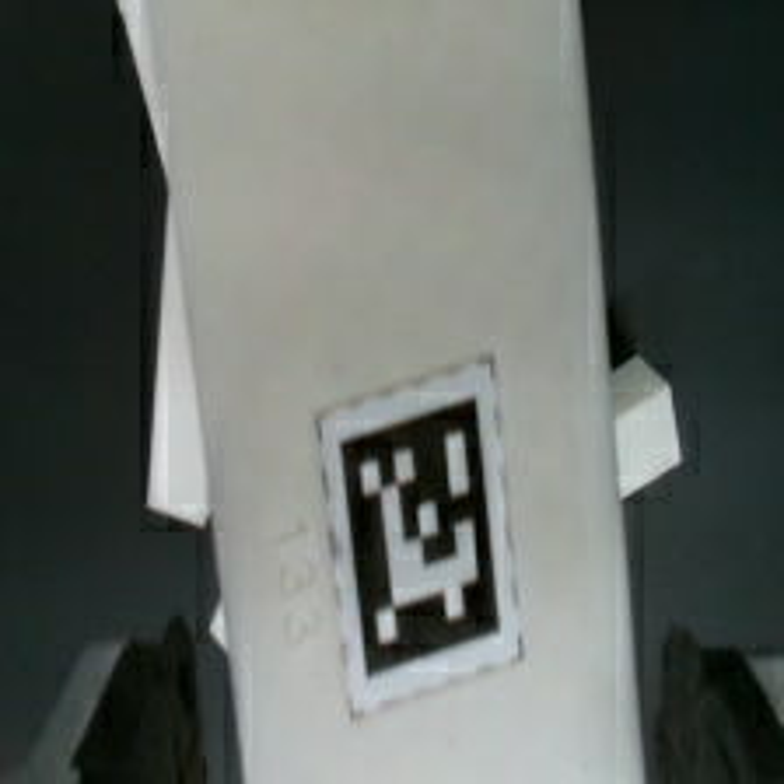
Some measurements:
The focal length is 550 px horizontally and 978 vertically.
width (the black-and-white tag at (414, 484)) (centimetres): 2.5
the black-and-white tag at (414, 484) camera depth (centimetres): 8.0
